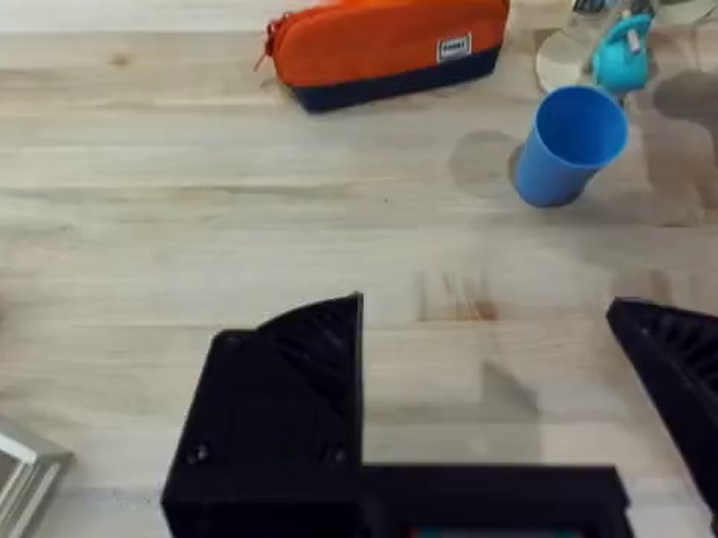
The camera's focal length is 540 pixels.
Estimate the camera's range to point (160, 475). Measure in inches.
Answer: The camera is separated from point (160, 475) by 18.2 in.
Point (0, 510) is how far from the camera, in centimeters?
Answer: From the viewpoint of this photo, point (0, 510) is 43.3 cm away.
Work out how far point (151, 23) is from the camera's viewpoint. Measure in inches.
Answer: The depth of point (151, 23) is 23.8 in.
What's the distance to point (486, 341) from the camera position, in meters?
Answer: Seen from the camera, point (486, 341) lies at a depth of 0.494 m.
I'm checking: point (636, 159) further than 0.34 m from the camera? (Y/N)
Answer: Y
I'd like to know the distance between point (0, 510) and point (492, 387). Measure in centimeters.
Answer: The distance of point (0, 510) from point (492, 387) is about 41.5 cm.
